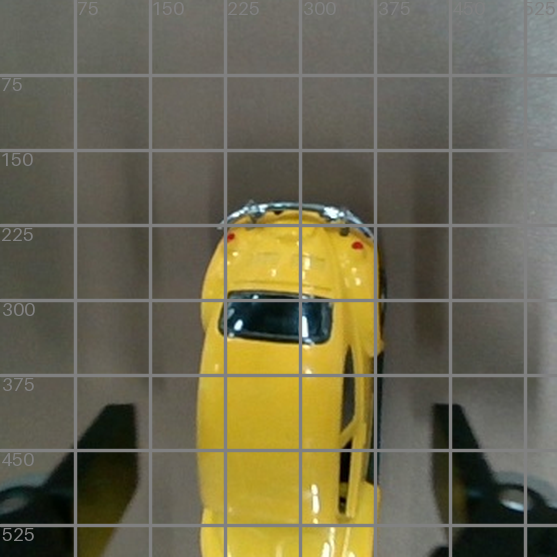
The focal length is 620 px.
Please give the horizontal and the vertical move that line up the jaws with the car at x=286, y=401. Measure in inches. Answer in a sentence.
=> The offset is 0.1 inches to the right and 0.7 inches up.
